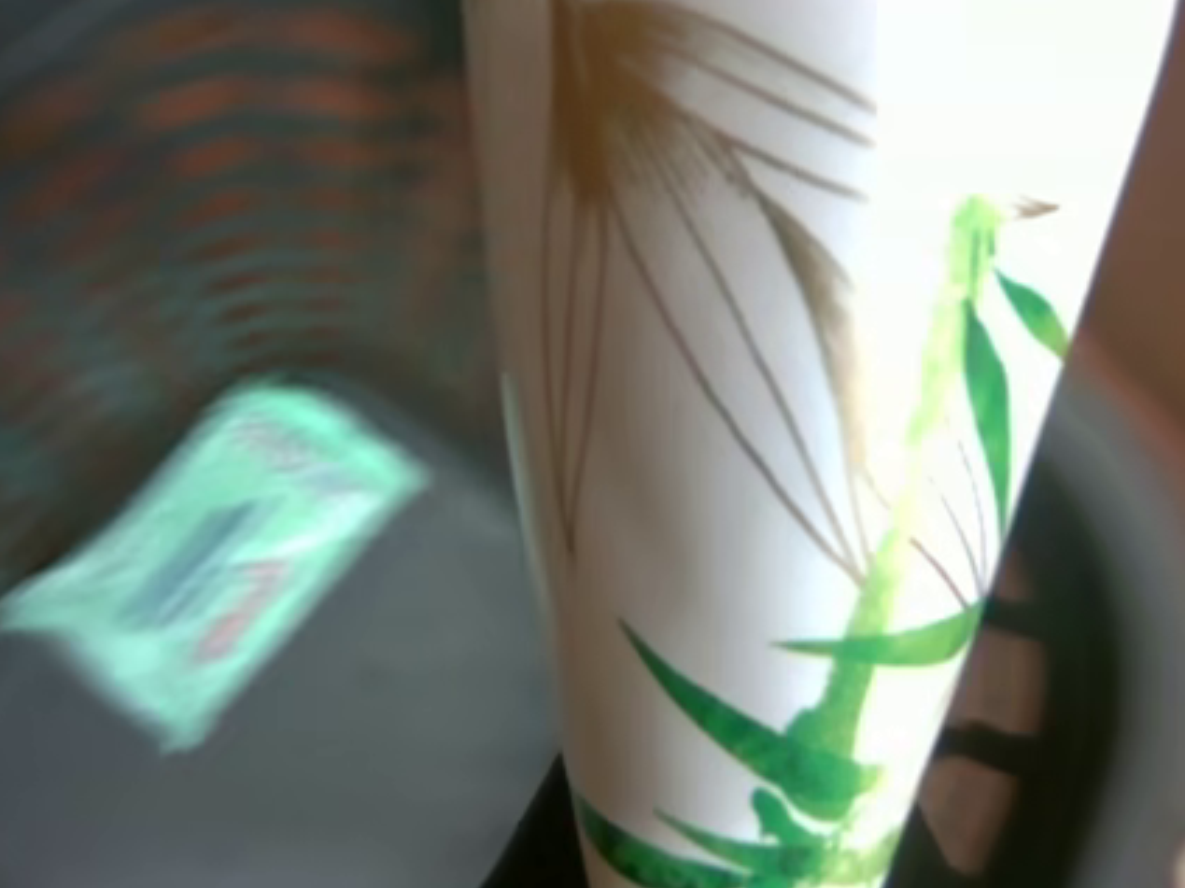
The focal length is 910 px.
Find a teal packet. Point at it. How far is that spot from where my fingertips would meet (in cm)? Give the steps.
Where the fingertips would meet: at (692, 752), depth: about 9.5 cm
Teal packet: at (172, 606), depth: about 33.8 cm
Forward = object depth - fingertip depth = 33.8 - 9.5 = 24.3 cm
Right of the fingertips: about -19.7 cm
Down from the fingertips: about 3.2 cm
Distance = sqrt(forward^2 + right^2 + down^2) = sqrt(24.3^2 + (-19.7)^2 + 3.2^2) = 31.4 cm
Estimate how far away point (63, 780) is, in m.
0.325
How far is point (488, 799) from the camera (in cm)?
37.8
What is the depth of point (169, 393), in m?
0.326
